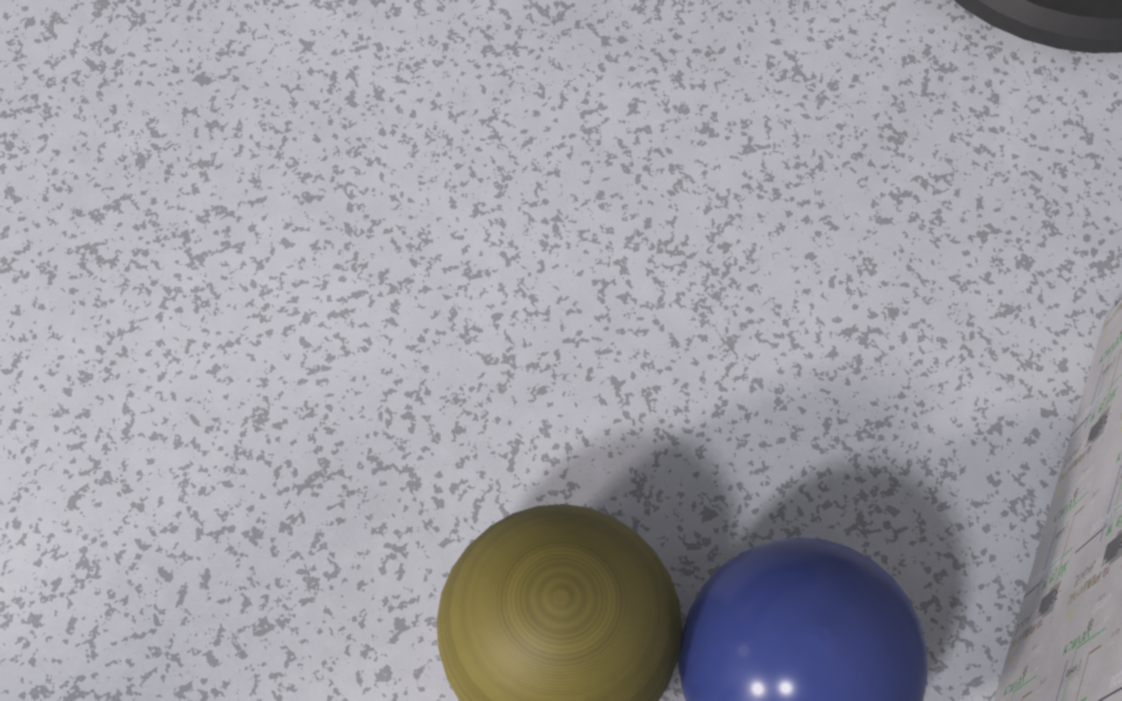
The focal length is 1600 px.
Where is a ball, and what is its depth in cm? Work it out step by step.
Location: (802, 629)
Edges: (686, 619), (919, 619)
Size in the image = 919 - 686 = 233 px
Real size ≈ 6.1 cm
Depth = focal length × real size / size in the image = 1600 × 6.1 / 233 = 41.9 cm
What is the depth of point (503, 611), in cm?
40.8
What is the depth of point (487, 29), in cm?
55.1
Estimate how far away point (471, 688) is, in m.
0.416
